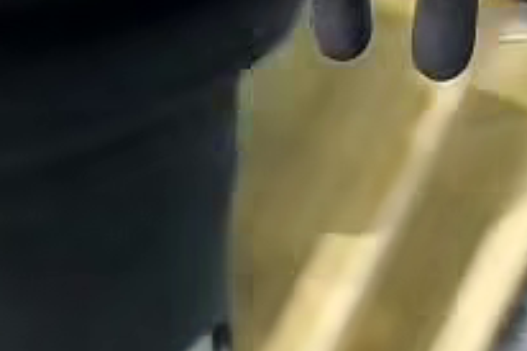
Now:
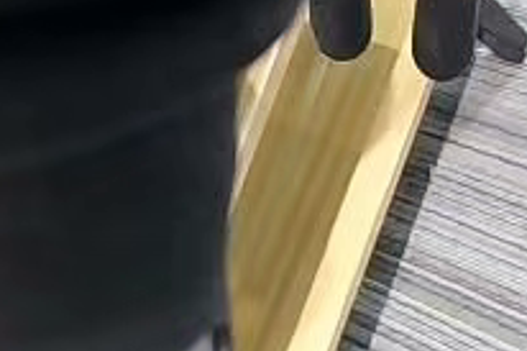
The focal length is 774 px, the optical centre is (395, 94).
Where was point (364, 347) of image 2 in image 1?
out of view
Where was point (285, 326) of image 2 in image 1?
out of view
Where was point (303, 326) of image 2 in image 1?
out of view
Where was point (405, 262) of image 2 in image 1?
out of view
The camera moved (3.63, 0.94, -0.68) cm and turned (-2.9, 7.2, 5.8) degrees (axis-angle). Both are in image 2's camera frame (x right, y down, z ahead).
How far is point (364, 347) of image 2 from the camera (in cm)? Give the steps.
Same point in image 1: out of view, so can't triangulate
Depth by eye ≈ 64.6 cm
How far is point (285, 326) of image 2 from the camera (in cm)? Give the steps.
Same point in image 1: out of view, so can't triangulate
Depth by eye ≈ 56.5 cm
